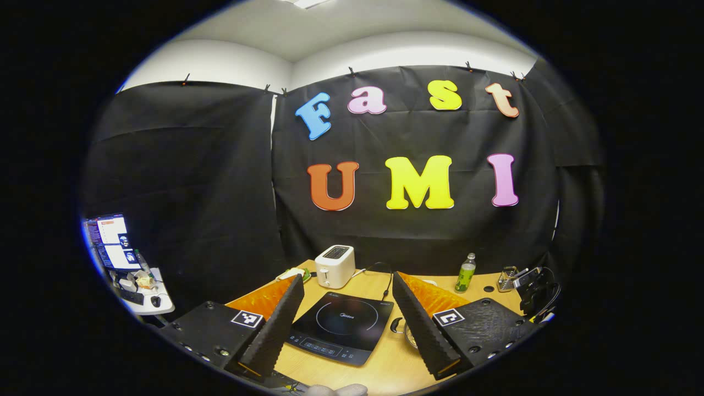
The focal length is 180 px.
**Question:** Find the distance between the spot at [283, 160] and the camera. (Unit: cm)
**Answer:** 102.8 centimetres

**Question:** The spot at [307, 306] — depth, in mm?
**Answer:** 532 millimetres

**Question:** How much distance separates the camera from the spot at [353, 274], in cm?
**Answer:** 77.7 centimetres

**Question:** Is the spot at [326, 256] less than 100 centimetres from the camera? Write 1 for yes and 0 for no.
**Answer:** 1

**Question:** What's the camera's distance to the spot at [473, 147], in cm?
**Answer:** 66.6 centimetres

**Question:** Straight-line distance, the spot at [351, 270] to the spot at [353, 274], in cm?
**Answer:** 3.5 centimetres

